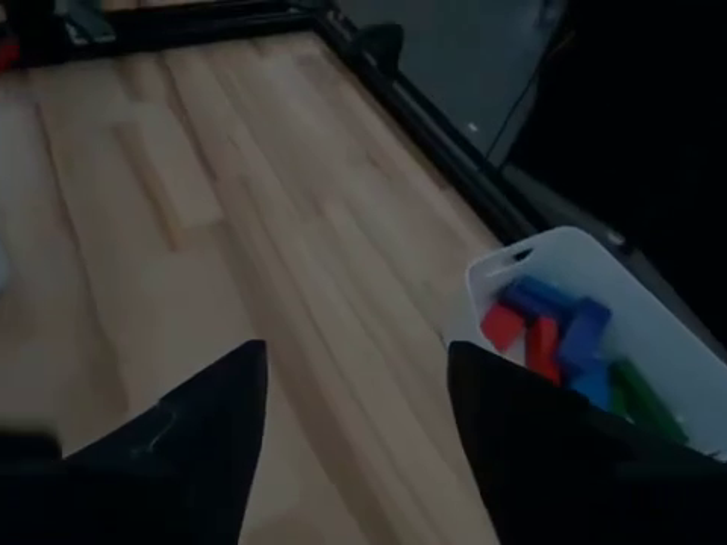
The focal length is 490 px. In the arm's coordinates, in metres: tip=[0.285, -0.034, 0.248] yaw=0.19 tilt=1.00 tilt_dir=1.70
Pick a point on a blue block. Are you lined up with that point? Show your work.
Blue block: at (577, 355)
Spot straight below the gripper: (292, 539)
Error right in the image ~ 0.219 m
Error up in the image ~ 0.127 m
Image right, in the arm's axes = (cos(yaw), sin(yaw)) = (cos(0.19), sin(0.19)) = (0.982, 0.189)
Image up, in the arm's axes = (-sin(yaw), cos(yaw)) = (-0.189, 0.982)
Move = error right * image right + error up * image up = 0.219 * (0.982, 0.189) + 0.127 * (-0.189, 0.982) = (0.191, 0.166) m
Target = tip + move = (0.285, -0.034) + (0.191, 0.166) = (0.476, 0.132) m
Length of the move = sqrt(0.191**2 + 0.166**2) = 0.253 m
Lined up (within 0.02 m)? 0.253 >= 0.02, so no
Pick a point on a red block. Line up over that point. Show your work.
Red block: at (503, 324)
Spot straight below the gripper: (292, 539)
Error right in the image ~ 0.178 m
Error up in the image ~ 0.167 m
Image right, in the arm's axes = (cos(yaw), sin(yaw)) = (cos(0.19), sin(0.19)) = (0.982, 0.189)
Image up, in the arm's axes = (-sin(yaw), cos(yaw)) = (-0.189, 0.982)
Move = error right * image right + error up * image up = 0.178 * (0.982, 0.189) + 0.167 * (-0.189, 0.982) = (0.143, 0.198) m
Target = tip + move = (0.285, -0.034) + (0.143, 0.198) = (0.428, 0.164) m
Length of the move = sqrt(0.143**2 + 0.198**2) = 0.244 m
Lined up already (within 0.02 m)? 0.244 >= 0.02, so no
